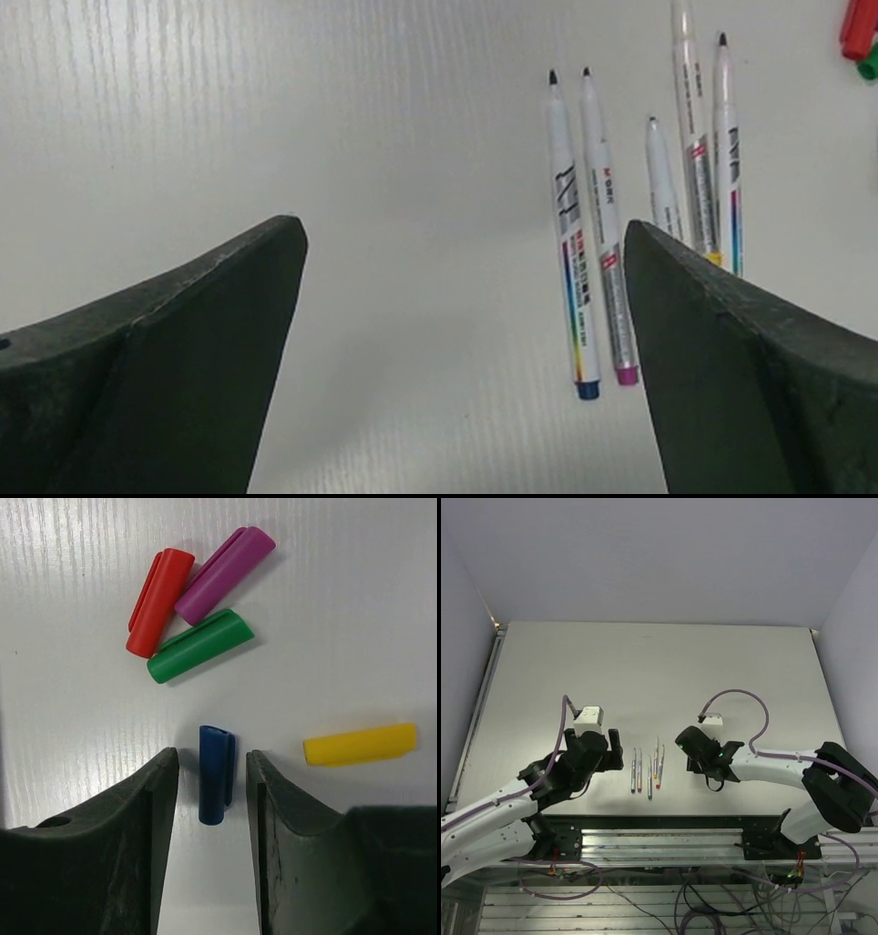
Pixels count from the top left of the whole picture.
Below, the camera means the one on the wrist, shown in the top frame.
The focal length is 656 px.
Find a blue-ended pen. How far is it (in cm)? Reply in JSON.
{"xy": [567, 235], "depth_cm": 26.9}
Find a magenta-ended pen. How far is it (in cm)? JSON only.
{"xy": [606, 228], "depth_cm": 27.1}
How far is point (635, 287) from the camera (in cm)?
13.6
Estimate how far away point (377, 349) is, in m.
0.251
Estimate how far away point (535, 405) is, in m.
0.262
